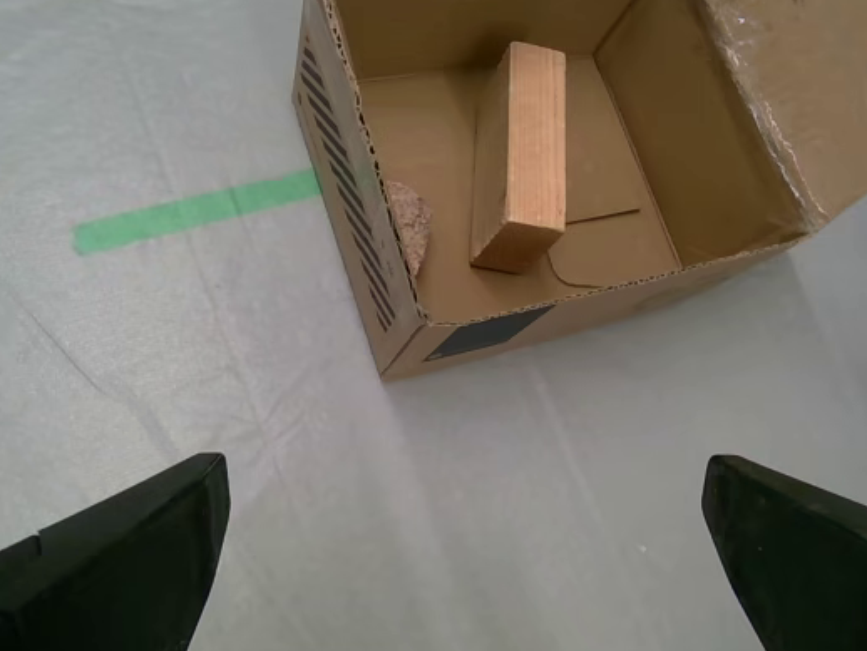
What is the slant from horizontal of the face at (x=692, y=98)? 87 deg
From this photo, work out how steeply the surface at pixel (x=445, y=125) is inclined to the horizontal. 0 deg
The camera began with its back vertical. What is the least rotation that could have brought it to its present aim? 66 deg
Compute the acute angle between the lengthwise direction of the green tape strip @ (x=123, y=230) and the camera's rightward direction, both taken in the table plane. 23 deg
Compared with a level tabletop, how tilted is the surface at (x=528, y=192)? 2 deg
